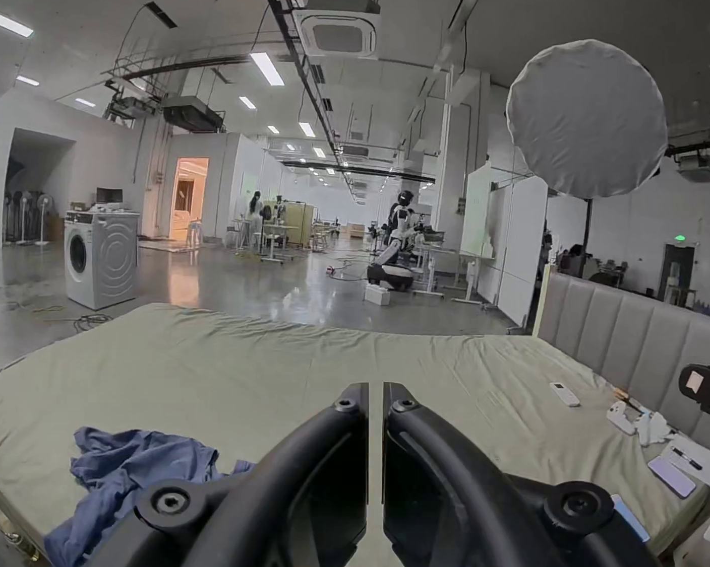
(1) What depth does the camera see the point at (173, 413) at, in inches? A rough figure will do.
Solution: The depth is 21 in.
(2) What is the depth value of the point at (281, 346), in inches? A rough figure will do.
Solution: It's 40 in away.
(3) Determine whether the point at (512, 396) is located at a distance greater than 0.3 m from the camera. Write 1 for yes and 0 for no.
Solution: 1
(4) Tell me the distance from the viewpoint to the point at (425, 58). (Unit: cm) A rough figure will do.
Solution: I'd say 517 cm.
